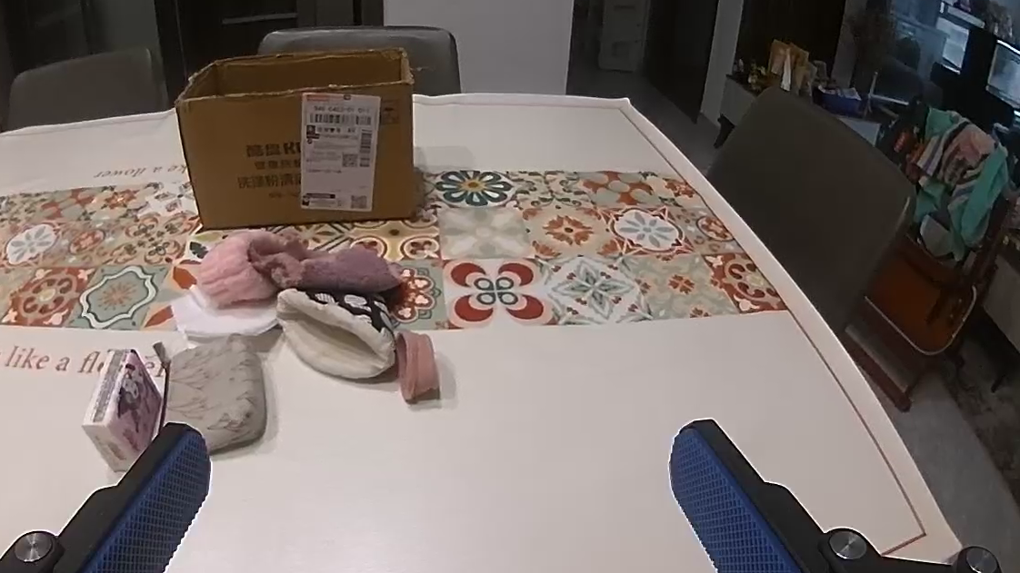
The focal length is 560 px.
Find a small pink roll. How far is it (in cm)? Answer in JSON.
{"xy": [418, 375], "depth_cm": 37.9}
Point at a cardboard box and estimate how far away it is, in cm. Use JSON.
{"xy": [246, 109], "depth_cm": 49.5}
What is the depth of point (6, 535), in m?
0.26
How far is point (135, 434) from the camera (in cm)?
32.4
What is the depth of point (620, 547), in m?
0.29
